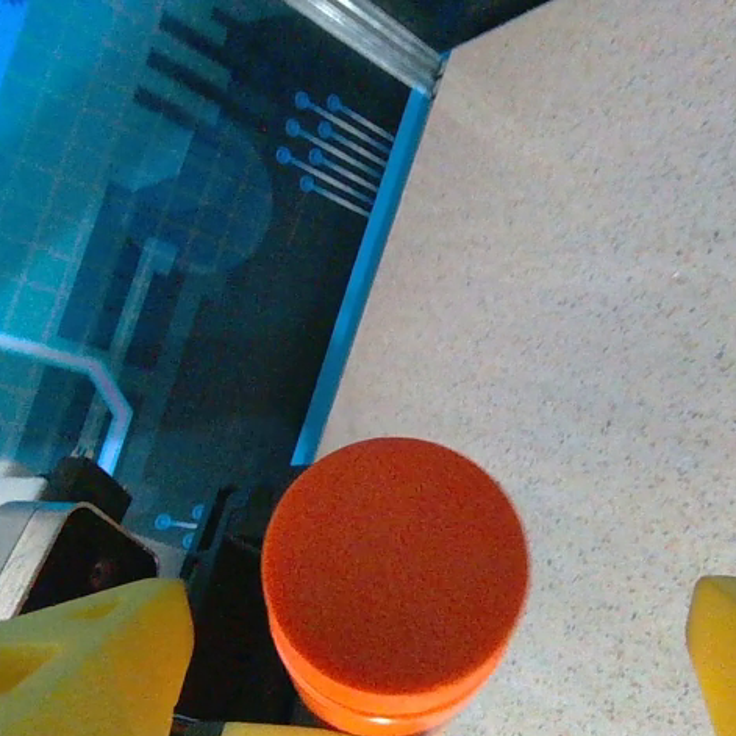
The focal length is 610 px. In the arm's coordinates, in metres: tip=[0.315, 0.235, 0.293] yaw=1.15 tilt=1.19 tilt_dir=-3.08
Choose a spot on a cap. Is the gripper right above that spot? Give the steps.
Cap: pixel (396, 571)
Spot straight below the gripper: (517, 618)
Gap right in the picture ≈ -0.016 m
Gap up in the picture ≈ 0.008 m
Picture right, in the arm's axes = (cos(yaw), sin(yaw)) = (cos(1.15), sin(1.15)) = (0.408, 0.913)
Picture up, in the arm's axes = (-sin(yaw), cos(yaw)) = (-0.913, 0.408)
Move = gap right · picture right + gap up · picture up = -0.016 · (0.408, 0.913) + 0.008 · (-0.913, 0.408) = (-0.014, -0.011) m
Target = tip + move = (0.315, 0.235) + (-0.014, -0.011) = (0.301, 0.224) m
Distance to move = √((-0.014)² + (-0.011)²) = 0.018 m
Lined up (within 0.02 m)? 0.018 < 0.02, so yes
